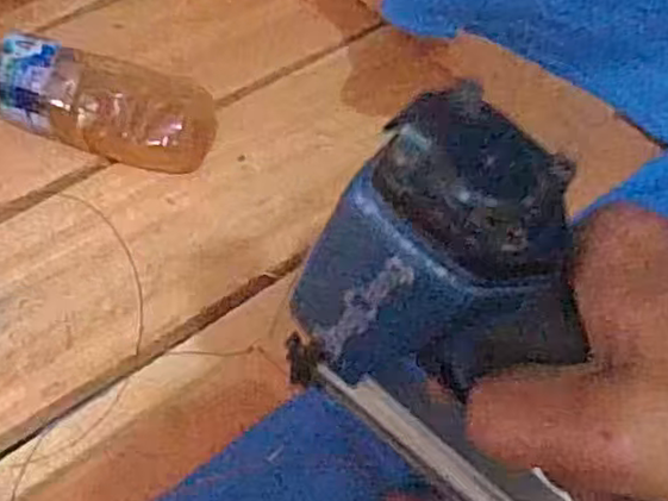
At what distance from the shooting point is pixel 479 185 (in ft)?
0.632

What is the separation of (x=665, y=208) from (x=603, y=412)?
0.271 metres

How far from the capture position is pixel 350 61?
66.0cm

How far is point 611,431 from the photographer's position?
0.579 feet

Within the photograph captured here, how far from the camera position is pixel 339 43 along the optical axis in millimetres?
677

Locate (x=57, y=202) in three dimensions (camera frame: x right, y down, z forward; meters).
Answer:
(-0.202, -0.034, 0.569)

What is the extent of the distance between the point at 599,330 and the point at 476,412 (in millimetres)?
38

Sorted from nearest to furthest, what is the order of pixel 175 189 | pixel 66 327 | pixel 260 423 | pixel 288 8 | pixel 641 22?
pixel 260 423, pixel 641 22, pixel 66 327, pixel 175 189, pixel 288 8

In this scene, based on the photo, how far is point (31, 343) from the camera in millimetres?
501

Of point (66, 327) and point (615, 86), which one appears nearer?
point (615, 86)

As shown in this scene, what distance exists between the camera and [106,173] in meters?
0.582

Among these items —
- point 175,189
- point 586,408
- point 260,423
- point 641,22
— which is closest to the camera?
point 586,408

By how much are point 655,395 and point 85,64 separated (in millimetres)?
479

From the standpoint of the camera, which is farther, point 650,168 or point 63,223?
point 63,223

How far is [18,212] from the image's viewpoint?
0.565 m

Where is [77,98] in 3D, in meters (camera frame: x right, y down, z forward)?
(-0.182, -0.108, 0.560)

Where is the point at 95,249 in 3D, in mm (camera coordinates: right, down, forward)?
(-167, -1, 545)

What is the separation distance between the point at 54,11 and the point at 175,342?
337mm

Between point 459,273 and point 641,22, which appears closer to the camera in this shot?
point 459,273

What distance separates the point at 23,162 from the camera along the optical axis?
58.5 cm

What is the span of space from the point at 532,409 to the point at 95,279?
1.311 feet

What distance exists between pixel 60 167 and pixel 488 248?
47.2 centimetres

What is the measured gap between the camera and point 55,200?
1.871ft
